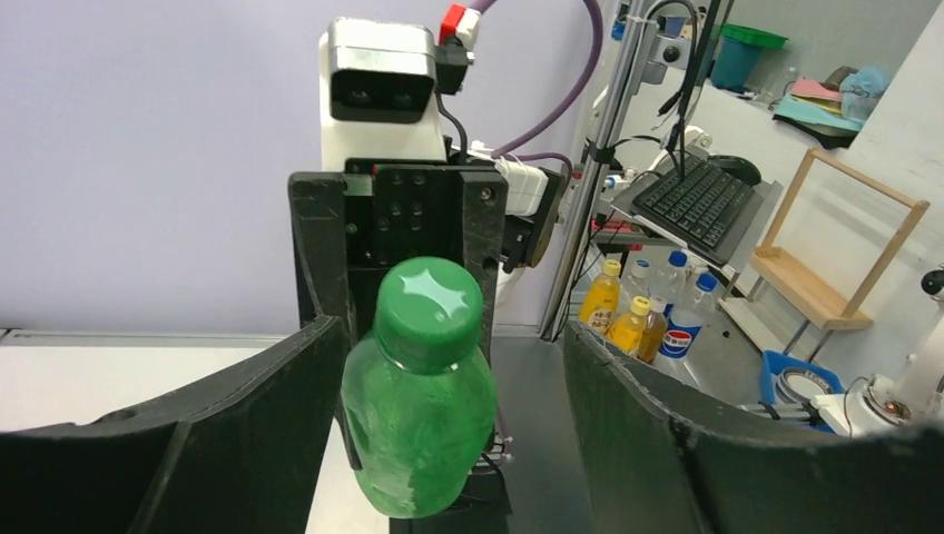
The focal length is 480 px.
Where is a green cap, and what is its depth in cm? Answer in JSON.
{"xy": [428, 322], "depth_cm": 12.9}
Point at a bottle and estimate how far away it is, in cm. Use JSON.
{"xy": [418, 383], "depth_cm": 14.6}
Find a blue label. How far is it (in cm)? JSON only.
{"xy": [679, 334], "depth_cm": 87.6}
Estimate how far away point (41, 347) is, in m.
0.79
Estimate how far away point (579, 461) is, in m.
0.77
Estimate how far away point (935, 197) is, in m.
1.79
